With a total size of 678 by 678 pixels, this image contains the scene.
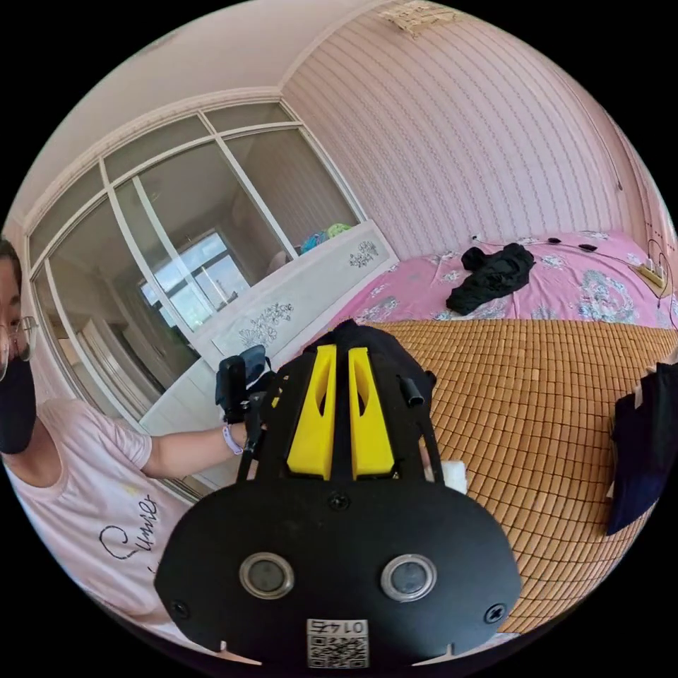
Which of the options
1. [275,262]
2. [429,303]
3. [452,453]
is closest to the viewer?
[452,453]

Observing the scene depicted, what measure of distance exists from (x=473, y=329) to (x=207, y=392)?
5.118 ft

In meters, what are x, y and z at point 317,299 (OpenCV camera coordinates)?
(-0.159, -0.330, 1.414)

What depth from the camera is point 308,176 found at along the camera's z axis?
156.3 centimetres

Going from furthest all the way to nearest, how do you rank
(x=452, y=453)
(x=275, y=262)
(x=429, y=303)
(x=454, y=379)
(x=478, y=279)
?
(x=275, y=262), (x=429, y=303), (x=478, y=279), (x=454, y=379), (x=452, y=453)

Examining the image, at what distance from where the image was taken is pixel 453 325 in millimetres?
764

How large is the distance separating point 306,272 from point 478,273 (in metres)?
1.104

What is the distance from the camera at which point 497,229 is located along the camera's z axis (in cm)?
110.3

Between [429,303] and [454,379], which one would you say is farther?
[429,303]

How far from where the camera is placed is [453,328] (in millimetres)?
752

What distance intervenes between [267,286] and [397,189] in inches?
55.78

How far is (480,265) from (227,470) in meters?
2.269

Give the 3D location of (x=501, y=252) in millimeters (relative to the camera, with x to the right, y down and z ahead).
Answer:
(916, -524, 822)

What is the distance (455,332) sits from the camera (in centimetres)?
73.1

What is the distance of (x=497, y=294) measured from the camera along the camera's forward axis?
0.700 metres

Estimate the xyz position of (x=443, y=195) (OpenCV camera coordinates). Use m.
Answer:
(0.851, -1.224, 1.210)

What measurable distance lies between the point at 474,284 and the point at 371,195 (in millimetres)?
1430

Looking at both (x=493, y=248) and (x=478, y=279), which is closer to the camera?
(x=478, y=279)

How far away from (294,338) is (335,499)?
131.0 centimetres

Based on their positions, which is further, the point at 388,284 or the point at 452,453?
the point at 388,284

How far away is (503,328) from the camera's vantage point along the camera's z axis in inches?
22.89

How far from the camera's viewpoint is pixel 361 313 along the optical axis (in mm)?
1350

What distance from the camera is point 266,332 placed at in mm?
1219
